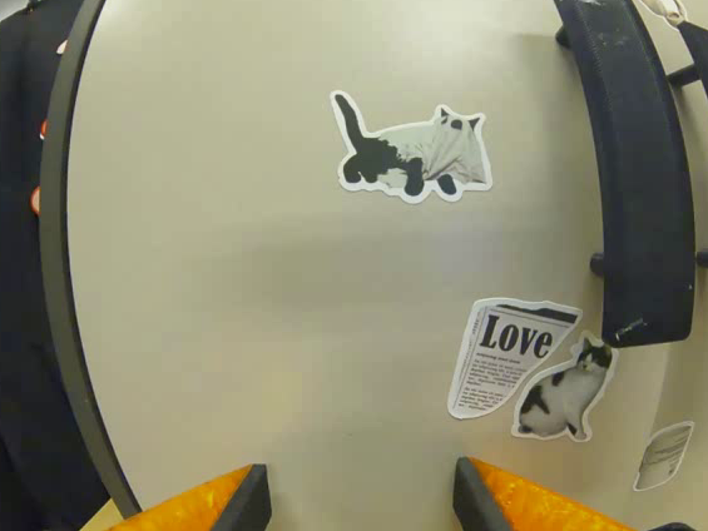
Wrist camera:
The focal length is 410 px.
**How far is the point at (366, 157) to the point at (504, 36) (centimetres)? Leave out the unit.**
7.9

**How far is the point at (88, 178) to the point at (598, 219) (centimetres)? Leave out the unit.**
20.4

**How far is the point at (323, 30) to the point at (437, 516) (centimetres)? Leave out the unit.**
23.1

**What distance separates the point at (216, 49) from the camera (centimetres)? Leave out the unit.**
13.3

